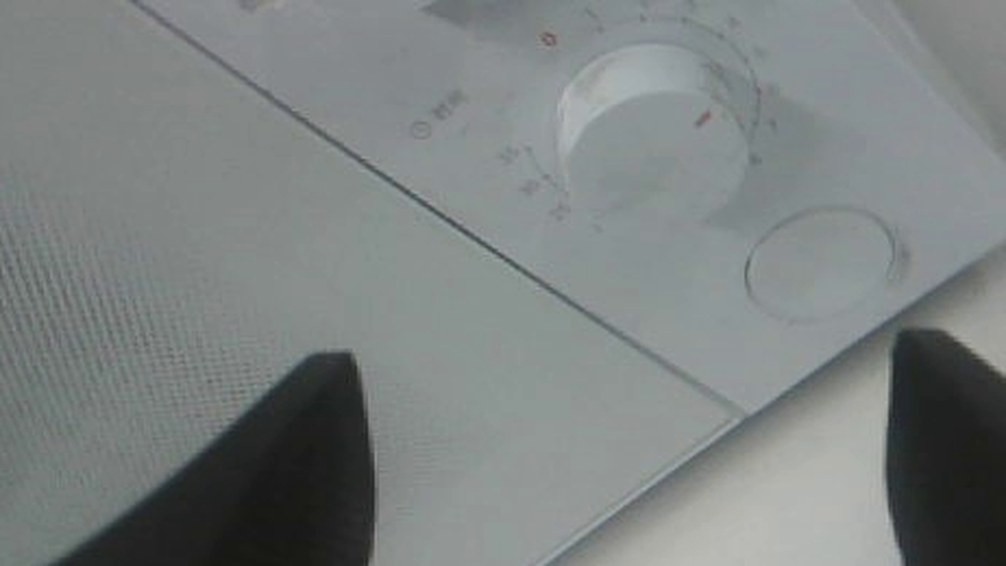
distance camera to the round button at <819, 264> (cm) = 25
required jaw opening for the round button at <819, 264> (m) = 0.03
